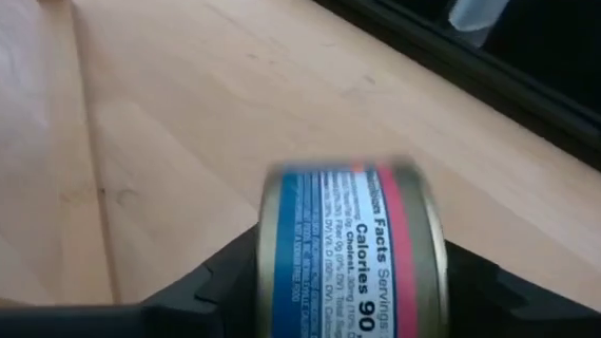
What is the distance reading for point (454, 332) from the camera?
0.074 m

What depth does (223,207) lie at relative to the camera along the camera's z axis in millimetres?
183

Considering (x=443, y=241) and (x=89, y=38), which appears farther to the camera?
(x=89, y=38)

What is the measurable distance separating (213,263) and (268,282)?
0.50 inches

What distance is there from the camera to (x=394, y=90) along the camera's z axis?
23.1cm

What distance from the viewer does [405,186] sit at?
0.297 ft

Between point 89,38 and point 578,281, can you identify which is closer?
point 578,281

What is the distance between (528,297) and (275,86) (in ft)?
0.634

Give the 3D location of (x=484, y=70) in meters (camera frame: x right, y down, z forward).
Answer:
(0.122, -0.065, 0.224)

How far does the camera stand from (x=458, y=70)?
23.3cm

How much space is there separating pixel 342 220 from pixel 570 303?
47mm

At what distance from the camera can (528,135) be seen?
21.6 cm

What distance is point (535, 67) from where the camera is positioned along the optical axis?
0.229 metres

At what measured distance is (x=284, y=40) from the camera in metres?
0.250

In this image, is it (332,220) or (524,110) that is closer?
(332,220)

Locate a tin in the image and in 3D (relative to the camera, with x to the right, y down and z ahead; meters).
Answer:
(352, 262), at (0.012, 0.021, 0.076)

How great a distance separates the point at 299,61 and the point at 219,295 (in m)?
0.204

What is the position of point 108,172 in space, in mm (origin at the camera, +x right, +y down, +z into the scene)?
(-106, 2, 190)
